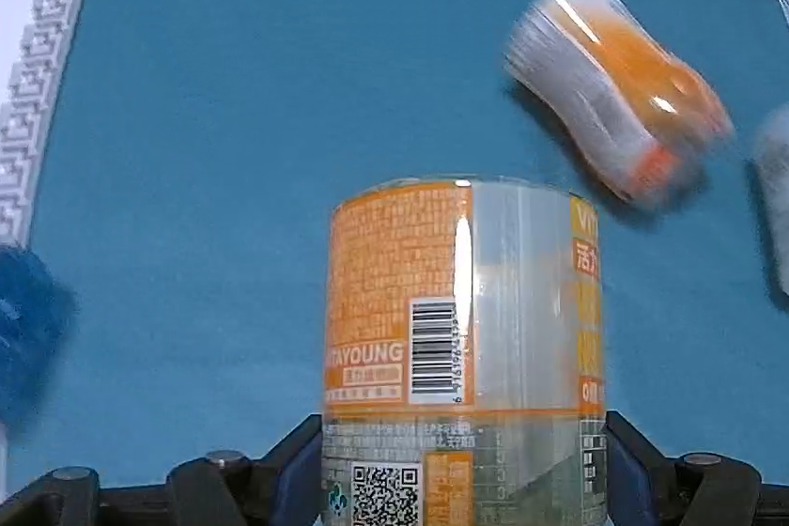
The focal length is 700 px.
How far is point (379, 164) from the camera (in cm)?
28.8
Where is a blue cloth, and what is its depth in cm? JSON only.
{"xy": [236, 92], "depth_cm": 29.2}
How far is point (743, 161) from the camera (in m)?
0.316
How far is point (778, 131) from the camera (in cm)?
27.4
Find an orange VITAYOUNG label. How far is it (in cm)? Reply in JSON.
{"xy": [397, 342], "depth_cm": 11.9}
